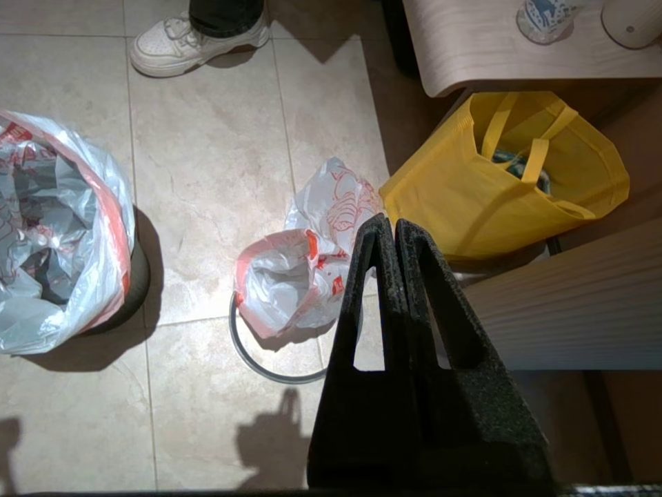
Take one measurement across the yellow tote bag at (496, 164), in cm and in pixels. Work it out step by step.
Physical size ≈ 25.5 cm
Endpoints: (470, 97), (527, 244)
Size in pixels = √((527 − 470)² + (244 − 97)²) = 158 px
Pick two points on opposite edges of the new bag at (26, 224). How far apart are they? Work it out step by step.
Physical size ≈ 29.5 cm
Endpoints: (26, 114), (26, 354)
Size in pixels = 354 − 114 = 240 px
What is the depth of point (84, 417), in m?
0.737
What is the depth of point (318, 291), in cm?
53.6
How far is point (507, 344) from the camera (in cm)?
65.6
